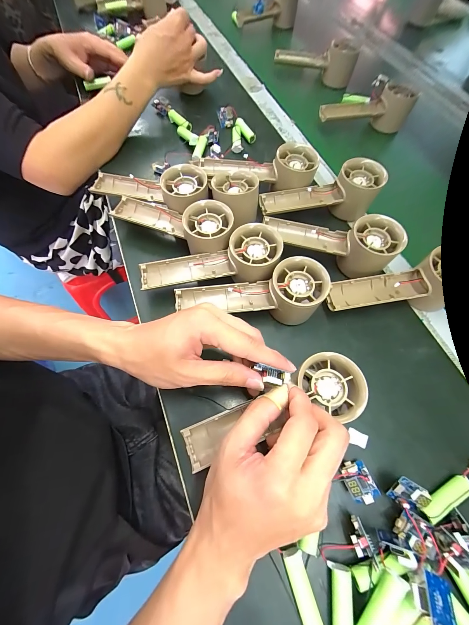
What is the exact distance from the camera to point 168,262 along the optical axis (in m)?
0.28

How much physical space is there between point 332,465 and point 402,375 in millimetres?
167

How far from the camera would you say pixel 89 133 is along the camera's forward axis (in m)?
0.36

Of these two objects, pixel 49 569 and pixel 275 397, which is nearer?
pixel 275 397

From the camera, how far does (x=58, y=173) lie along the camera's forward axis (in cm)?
35.3

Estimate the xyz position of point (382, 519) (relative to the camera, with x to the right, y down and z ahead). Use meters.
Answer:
(0.128, 0.179, 0.216)

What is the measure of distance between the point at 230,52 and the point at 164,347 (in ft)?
2.27

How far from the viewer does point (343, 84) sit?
20.18 inches

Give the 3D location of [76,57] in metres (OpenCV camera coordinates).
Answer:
(-0.277, -0.447, 0.436)

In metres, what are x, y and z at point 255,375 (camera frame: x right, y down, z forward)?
(0.017, 0.049, 0.195)

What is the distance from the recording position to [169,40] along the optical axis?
37.6 cm

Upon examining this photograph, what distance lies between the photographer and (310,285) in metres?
0.26

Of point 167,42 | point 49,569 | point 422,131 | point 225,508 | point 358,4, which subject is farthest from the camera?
point 358,4

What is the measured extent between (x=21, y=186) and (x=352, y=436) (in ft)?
2.25

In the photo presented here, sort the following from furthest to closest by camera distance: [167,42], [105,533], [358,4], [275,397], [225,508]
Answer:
[358,4], [167,42], [105,533], [275,397], [225,508]

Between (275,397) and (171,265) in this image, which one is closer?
(275,397)

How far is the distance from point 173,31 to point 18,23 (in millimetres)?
1054

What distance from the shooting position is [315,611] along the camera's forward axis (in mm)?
181

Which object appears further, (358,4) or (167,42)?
(358,4)

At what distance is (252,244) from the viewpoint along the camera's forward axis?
27.7 centimetres

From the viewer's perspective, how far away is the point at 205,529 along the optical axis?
17.0 centimetres

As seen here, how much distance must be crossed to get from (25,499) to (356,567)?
0.30m

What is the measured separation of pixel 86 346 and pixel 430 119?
656 mm
